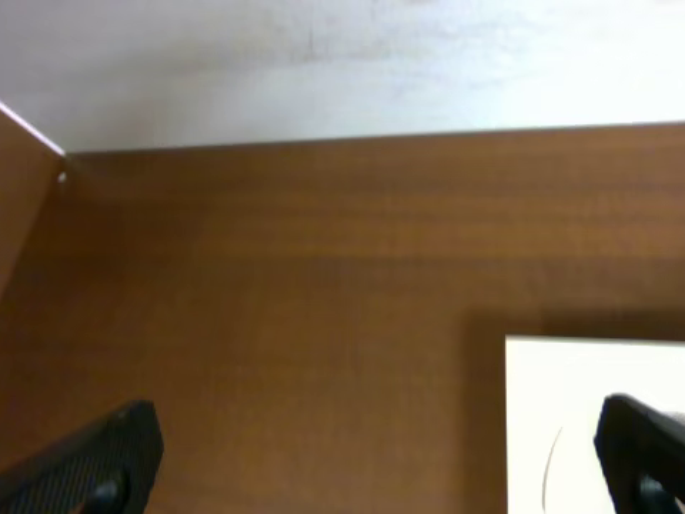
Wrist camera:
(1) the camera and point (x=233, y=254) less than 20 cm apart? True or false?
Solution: false
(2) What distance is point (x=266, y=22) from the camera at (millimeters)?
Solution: 414 mm, roughly.
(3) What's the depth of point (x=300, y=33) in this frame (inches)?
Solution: About 16.5 in from the camera.
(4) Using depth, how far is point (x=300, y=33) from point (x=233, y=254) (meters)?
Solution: My estimate is 0.237 m.
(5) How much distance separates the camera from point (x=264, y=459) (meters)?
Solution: Depth: 0.420 m.
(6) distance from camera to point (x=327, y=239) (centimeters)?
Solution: Estimated at 49.4 cm.
